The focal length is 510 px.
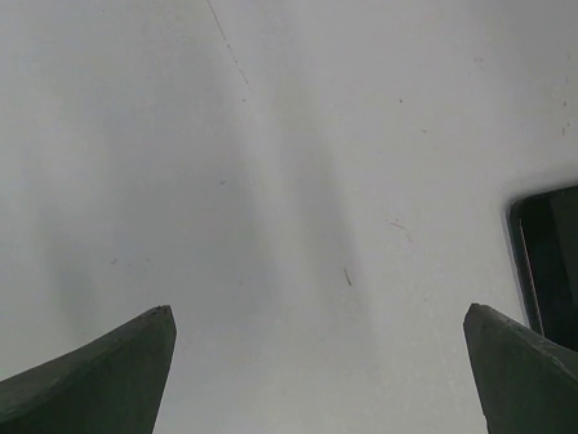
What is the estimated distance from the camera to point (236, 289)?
0.256 metres

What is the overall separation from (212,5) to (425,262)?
17.5cm

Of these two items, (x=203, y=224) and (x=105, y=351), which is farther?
(x=203, y=224)

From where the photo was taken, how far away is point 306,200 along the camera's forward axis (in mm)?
264

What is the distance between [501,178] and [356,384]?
0.458 ft

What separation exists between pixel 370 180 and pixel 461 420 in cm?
14.0

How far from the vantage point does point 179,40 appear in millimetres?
264

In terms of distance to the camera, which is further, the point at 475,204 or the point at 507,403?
the point at 475,204

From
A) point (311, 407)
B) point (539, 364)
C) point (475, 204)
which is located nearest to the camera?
point (539, 364)

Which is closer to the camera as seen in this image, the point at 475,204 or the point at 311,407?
the point at 311,407

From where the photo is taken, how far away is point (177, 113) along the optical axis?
26.1cm

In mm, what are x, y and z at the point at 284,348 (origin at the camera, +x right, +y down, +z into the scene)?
(-2, 67, 256)

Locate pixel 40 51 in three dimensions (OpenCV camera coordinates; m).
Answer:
(-0.120, -0.080, 0.256)

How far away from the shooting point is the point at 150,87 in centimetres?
26.0

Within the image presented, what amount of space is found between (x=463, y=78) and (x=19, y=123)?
231mm

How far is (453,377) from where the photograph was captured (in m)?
0.265

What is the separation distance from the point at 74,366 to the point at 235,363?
0.161 metres

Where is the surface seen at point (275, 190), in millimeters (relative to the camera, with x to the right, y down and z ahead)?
(-7, -13, 263)

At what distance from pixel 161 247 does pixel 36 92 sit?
95 mm

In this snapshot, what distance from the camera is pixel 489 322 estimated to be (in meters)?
0.122

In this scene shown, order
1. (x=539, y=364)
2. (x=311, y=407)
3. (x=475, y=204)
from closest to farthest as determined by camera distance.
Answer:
(x=539, y=364), (x=311, y=407), (x=475, y=204)

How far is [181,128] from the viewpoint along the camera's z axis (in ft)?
0.853

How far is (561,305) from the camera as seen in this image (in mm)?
269
